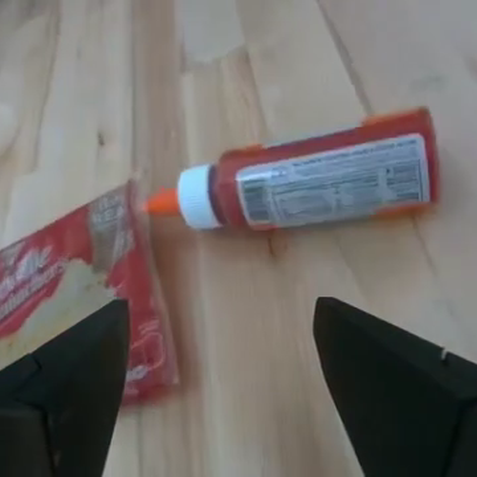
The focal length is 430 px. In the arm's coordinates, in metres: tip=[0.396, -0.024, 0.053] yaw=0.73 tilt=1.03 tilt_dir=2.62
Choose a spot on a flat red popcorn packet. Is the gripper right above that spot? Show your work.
Flat red popcorn packet: at (33, 312)
Going straight down, the gripper lands at: (294, 380)
Error right in the image ≈ -0.115 m
Error up in the image ≈ 0.042 m
Image right, in the arm's axes = (cos(yaw), sin(yaw)) = (cos(0.73), sin(0.73)) = (0.745, 0.667)
Image up, in the arm's axes = (-sin(yaw), cos(yaw)) = (-0.667, 0.745)
Move = error right × image right + error up × image up = -0.115 × (0.745, 0.667) + 0.042 × (-0.667, 0.745) = (-0.114, -0.045) m
Target = tip + move = (0.396, -0.024) + (-0.114, -0.045) = (0.282, -0.069) m
Distance to move = √((-0.114)² + (-0.045)²) = 0.123 m
Lined up (within 0.02 m)? 0.123 ≥ 0.02, so no
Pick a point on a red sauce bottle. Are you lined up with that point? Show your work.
Red sauce bottle: at (318, 179)
Going straight down, the gripper lands at: (294, 380)
Error right in the image ≈ 0.027 m
Error up in the image ≈ 0.059 m
Image right, in the arm's axes = (cos(yaw), sin(yaw)) = (cos(0.73), sin(0.73)) = (0.745, 0.667)
Image up, in the arm's axes = (-sin(yaw), cos(yaw)) = (-0.667, 0.745)
Move = error right × image right + error up × image up = 0.027 × (0.745, 0.667) + 0.059 × (-0.667, 0.745) = (-0.019, 0.062) m
Target = tip + move = (0.396, -0.024) + (-0.019, 0.062) = (0.377, 0.038) m
Distance to move = √((-0.019)² + 0.062²) = 0.065 m
Lined up (within 0.02 m)? 0.065 ≥ 0.02, so no
